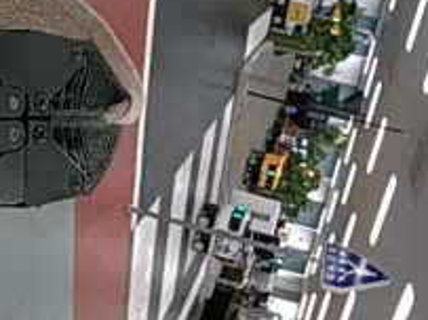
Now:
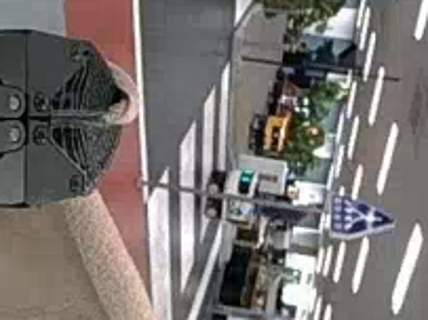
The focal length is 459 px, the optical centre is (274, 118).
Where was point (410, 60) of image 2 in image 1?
[415, 112]
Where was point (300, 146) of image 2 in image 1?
[294, 187]
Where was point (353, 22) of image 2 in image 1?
[359, 69]
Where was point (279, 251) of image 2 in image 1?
[261, 294]
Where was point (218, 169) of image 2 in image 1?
[210, 202]
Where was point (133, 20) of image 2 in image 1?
[146, 42]
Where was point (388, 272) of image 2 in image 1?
out of view
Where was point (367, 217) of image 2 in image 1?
[359, 271]
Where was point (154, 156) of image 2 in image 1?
[147, 184]
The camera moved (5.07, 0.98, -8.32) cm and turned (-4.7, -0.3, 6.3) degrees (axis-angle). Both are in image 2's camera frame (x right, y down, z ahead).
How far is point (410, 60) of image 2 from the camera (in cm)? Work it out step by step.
In image 1: (415, 112)
Lens distortion: small
Corrected for the turn = (415, 112) rotated by (4.7, 0.3, -6.3) degrees = (415, 59)
Shift in x = 415 - 410 = 5 px, too small to triangulate
Estimated depth ≈ 689.5 cm
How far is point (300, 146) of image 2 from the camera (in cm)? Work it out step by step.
In image 1: (294, 187)
Lens distortion: small
Corrected for the turn = (294, 187) rotated by (4.7, 0.3, -6.3) degrees = (302, 146)
Shift in x = 302 - 300 = 2 px, too small to triangulate
Estimated depth ≈ 1127.8 cm
